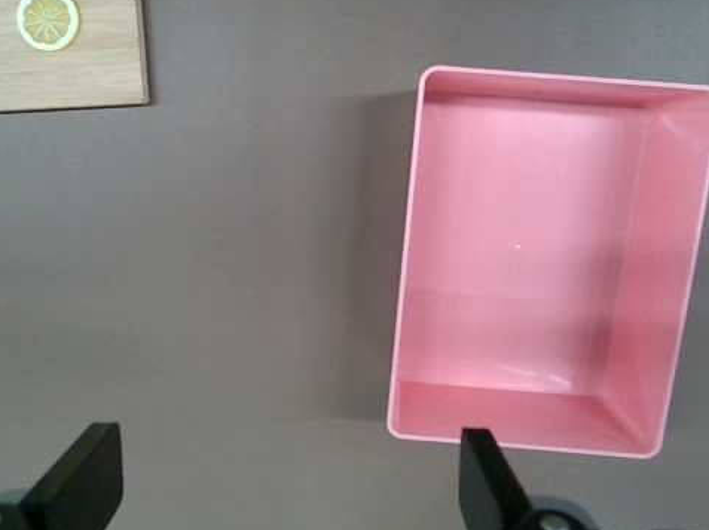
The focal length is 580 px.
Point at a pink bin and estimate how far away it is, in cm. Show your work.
Pixel: (531, 410)
Opposite edges: (404, 248), (692, 275)
Apparent size = √((692 − 404)² + (275 − 248)²) = 289 px
Real size ≈ 25.3 cm
Distance from the camera = focal length × real size ÷ apparent size = 580 × 25.3 ÷ 289 = 50.8 cm
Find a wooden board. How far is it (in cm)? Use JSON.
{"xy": [79, 49], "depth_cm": 55.7}
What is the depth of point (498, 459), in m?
0.130
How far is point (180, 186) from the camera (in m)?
0.583
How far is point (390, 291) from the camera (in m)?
0.591
